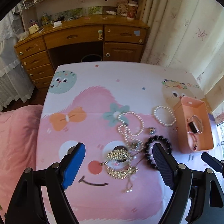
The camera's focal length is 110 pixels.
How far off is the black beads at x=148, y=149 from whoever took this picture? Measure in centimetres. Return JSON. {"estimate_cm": 23.8}
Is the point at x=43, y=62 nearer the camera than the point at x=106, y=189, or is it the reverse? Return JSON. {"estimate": "point at x=106, y=189"}
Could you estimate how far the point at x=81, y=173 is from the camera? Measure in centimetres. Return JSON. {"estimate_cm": 21.3}
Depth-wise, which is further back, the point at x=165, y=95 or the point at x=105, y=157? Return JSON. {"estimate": "point at x=165, y=95"}
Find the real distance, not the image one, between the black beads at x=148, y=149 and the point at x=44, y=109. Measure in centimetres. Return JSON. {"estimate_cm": 32.4}
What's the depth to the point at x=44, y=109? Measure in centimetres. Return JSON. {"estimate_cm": 28.6}
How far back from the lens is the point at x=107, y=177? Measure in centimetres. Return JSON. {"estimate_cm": 21.2}
